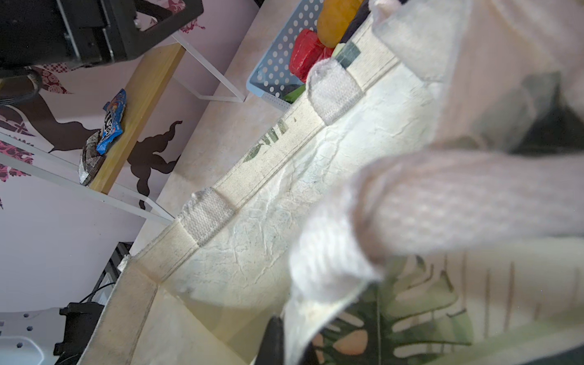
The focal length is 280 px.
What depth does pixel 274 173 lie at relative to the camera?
0.230 metres

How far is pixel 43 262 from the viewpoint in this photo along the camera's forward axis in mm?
602

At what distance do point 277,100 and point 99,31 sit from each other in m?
0.280

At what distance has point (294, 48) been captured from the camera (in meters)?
0.451

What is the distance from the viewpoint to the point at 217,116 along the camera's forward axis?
2.078 feet

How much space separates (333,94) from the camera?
7.42 inches

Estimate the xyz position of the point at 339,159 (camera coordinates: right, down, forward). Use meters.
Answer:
(0.036, -0.017, 0.215)

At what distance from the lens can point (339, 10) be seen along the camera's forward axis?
366mm

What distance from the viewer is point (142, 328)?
0.221m

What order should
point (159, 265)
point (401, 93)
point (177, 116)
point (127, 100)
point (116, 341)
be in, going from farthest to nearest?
1. point (177, 116)
2. point (127, 100)
3. point (159, 265)
4. point (116, 341)
5. point (401, 93)

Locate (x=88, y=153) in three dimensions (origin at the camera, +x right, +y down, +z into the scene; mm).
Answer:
(-374, -51, 498)

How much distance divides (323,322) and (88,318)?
43.5 centimetres

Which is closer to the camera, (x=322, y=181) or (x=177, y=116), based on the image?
(x=322, y=181)

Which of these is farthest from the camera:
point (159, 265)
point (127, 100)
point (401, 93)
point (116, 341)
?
point (127, 100)

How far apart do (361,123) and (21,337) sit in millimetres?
440

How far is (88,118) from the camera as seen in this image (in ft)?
1.916

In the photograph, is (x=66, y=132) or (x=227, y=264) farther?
(x=66, y=132)

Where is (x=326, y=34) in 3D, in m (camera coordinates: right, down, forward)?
(0.049, -0.200, 0.391)

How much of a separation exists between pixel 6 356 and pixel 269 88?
47.5 cm

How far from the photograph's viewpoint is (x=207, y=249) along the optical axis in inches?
9.46

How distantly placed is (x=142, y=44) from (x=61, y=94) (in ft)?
1.679

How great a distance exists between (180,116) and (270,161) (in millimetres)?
577

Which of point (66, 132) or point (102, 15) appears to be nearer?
point (102, 15)
